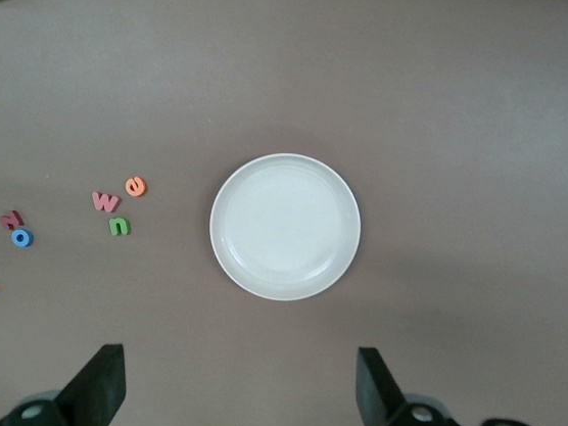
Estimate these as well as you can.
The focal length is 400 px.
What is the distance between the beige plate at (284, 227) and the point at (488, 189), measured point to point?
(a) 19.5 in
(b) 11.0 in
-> b
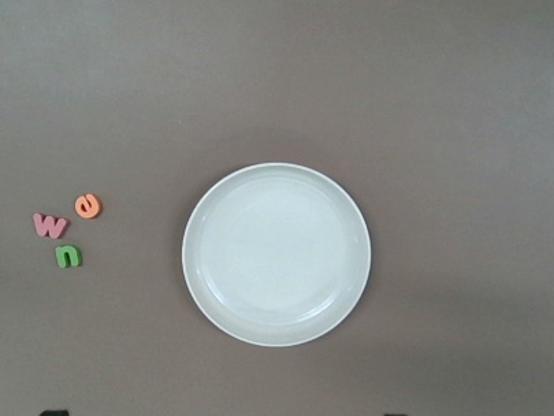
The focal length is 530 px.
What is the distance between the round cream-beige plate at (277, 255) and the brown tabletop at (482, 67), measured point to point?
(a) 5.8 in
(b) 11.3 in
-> b
